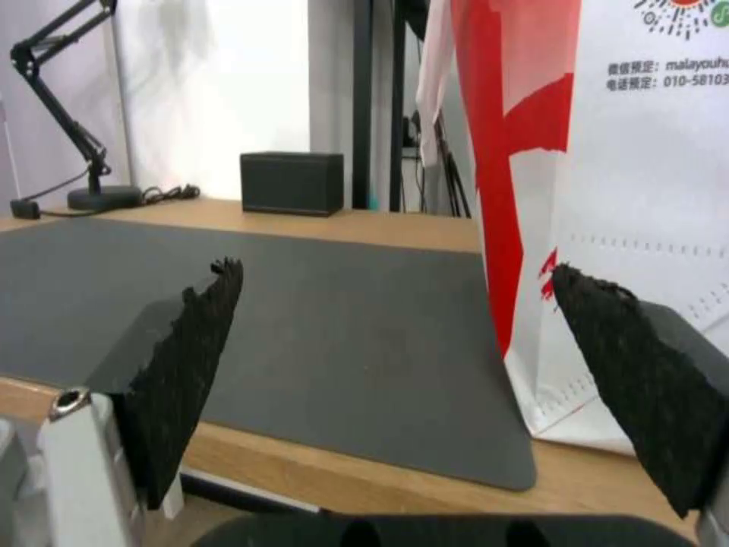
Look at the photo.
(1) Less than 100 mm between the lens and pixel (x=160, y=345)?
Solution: Yes.
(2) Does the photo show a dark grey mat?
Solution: Yes.
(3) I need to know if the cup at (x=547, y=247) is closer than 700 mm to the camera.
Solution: Not in the image.
